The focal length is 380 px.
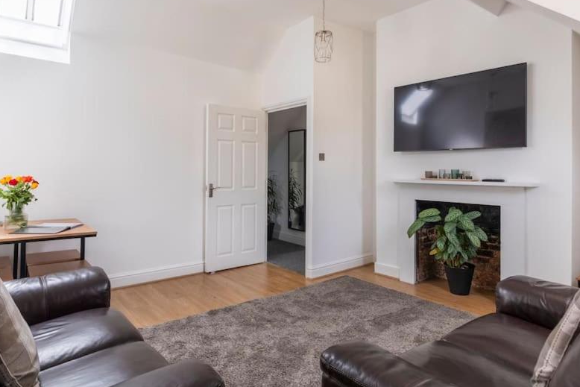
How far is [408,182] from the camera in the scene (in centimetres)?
397

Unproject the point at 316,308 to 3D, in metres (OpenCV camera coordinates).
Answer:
(0.22, 0.97, 3.33)

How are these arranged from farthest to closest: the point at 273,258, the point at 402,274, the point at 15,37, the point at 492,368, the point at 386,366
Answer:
1. the point at 273,258
2. the point at 402,274
3. the point at 15,37
4. the point at 492,368
5. the point at 386,366

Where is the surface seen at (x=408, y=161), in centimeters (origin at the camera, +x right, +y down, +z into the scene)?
(127, -35, 416)

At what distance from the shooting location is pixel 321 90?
429 cm

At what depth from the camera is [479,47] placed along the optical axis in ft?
11.8

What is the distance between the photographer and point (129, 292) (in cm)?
375

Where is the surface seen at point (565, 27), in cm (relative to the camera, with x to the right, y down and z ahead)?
(221, -134, 309)

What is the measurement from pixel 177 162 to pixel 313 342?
2.51 metres

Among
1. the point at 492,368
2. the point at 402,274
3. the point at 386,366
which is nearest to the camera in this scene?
the point at 386,366

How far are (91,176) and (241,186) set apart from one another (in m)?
1.67

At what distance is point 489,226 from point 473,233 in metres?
0.44

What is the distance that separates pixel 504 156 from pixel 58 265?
3826 millimetres

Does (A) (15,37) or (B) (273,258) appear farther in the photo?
(B) (273,258)

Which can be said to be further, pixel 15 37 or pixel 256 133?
pixel 256 133

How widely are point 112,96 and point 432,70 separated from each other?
3.26 meters

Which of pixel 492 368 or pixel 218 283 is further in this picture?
pixel 218 283

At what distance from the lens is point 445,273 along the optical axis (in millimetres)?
3971

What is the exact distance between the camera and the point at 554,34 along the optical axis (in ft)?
10.3

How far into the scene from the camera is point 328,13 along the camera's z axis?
13.5ft

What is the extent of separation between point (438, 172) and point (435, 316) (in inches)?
57.0

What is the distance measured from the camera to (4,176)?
322 centimetres

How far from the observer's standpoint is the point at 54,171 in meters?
3.46
